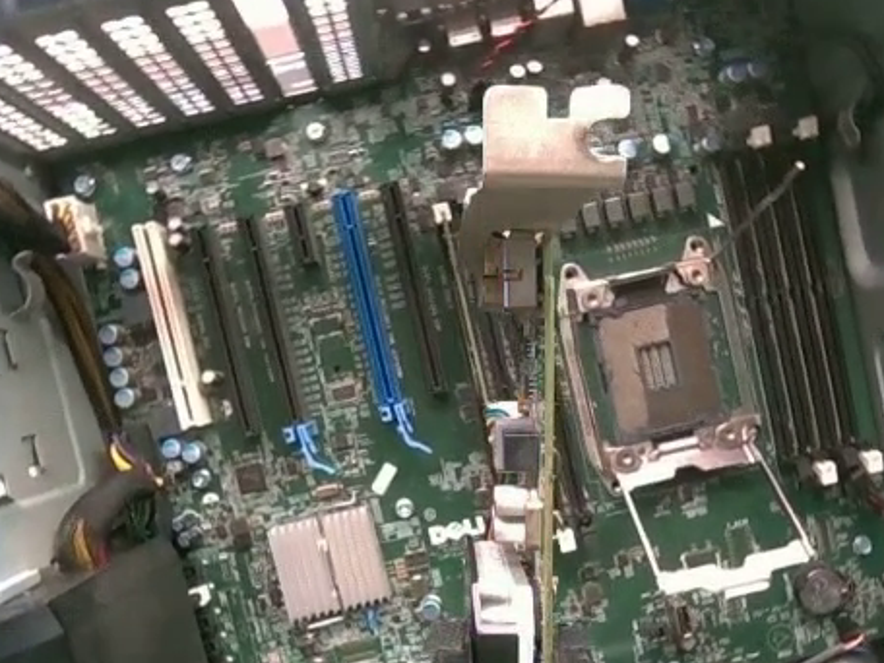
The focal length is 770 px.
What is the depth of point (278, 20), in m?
0.250
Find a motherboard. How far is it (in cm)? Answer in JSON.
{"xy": [315, 367], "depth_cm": 32.7}
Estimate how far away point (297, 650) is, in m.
0.333
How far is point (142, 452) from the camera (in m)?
0.310
